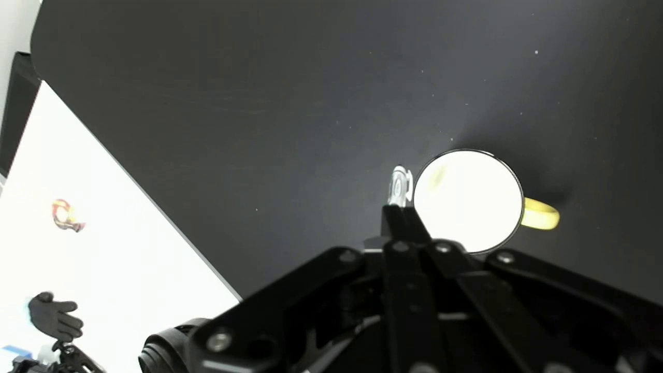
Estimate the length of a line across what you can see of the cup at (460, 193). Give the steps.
Real size ~ 9.6 cm
Opposite edges: (427, 163), (510, 238)
Apparent size = sqrt((510 - 427)**2 + (238 - 163)**2) = 112 px
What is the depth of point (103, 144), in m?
0.655
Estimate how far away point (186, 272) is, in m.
0.620
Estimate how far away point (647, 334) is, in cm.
8.9
